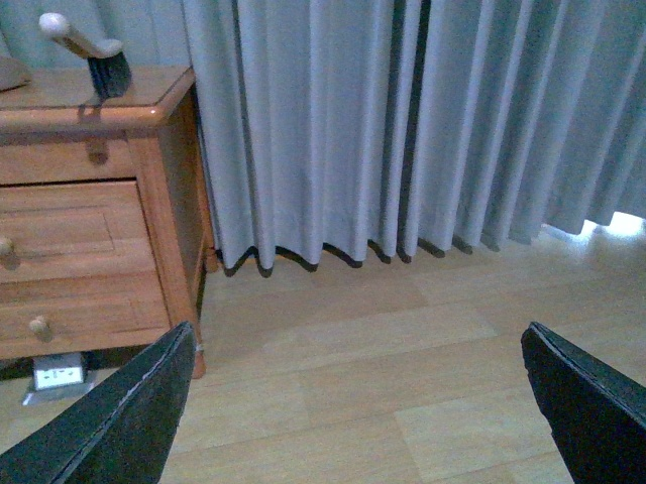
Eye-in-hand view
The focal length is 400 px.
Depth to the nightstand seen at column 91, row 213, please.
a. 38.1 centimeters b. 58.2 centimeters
b. 58.2 centimeters

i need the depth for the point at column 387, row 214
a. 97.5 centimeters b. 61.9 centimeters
a. 97.5 centimeters

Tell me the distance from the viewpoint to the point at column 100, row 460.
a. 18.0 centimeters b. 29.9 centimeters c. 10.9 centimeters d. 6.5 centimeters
d. 6.5 centimeters

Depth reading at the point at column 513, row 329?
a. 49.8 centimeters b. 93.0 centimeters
b. 93.0 centimeters

